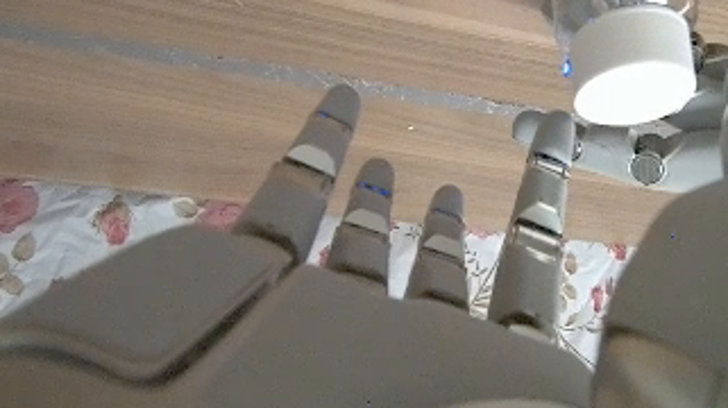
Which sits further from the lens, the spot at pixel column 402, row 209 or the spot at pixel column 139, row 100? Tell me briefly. The spot at pixel column 402, row 209 is deeper.
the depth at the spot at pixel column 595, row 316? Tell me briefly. 60.0 cm.
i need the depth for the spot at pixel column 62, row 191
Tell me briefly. It's roughly 61.3 cm from the lens.
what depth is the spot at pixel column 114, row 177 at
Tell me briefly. 57.6 cm.
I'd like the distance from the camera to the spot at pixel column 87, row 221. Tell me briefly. 61.1 cm, roughly.
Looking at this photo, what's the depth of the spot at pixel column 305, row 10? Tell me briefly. Roughly 31.0 cm from the viewpoint.
